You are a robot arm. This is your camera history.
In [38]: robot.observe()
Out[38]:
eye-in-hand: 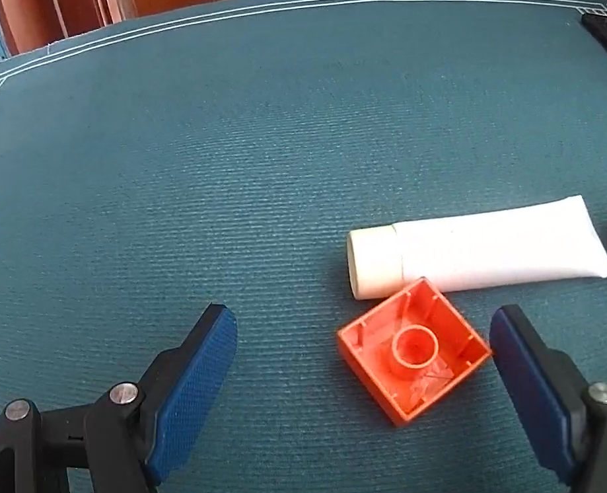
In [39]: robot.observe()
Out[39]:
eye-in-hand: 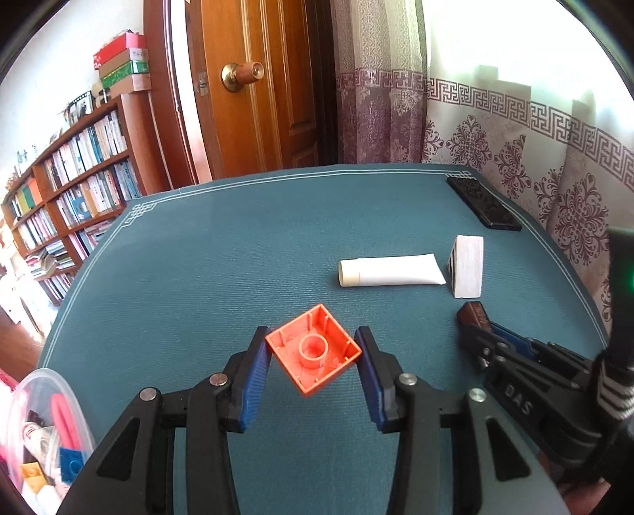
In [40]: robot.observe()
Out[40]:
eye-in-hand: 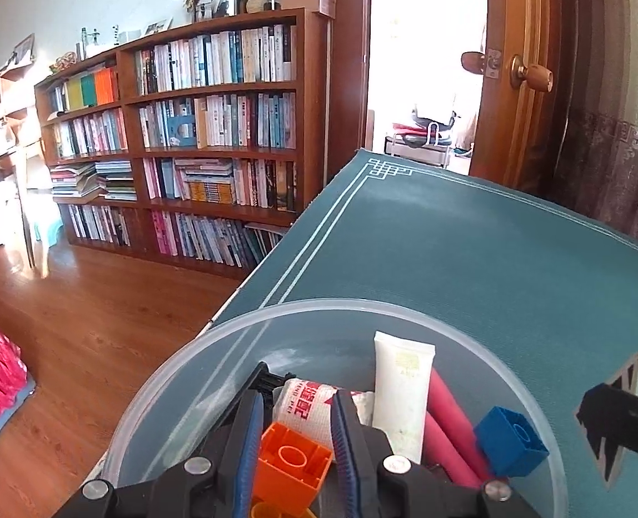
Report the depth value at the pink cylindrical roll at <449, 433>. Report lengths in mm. 156
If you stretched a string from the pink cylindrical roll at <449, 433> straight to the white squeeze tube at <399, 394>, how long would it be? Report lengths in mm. 42
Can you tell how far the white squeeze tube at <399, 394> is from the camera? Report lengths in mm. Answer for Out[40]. 154
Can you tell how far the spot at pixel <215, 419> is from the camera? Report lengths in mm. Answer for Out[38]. 119
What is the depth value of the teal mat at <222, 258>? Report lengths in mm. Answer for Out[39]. 259
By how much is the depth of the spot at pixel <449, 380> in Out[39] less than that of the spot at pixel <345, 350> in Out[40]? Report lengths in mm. 59
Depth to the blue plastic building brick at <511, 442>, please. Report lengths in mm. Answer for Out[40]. 120
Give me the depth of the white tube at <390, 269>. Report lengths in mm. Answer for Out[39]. 202
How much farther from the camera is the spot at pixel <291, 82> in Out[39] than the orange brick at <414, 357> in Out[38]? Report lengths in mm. 446
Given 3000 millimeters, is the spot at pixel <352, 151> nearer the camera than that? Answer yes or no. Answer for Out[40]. Yes
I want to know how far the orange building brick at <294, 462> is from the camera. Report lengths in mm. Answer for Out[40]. 120
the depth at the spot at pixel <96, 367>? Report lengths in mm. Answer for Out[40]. 980
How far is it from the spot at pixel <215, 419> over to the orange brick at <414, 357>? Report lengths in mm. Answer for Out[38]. 65
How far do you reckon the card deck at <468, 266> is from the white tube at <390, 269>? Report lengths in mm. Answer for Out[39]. 76
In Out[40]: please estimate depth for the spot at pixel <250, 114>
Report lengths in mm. 1136
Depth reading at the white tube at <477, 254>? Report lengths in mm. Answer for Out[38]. 119
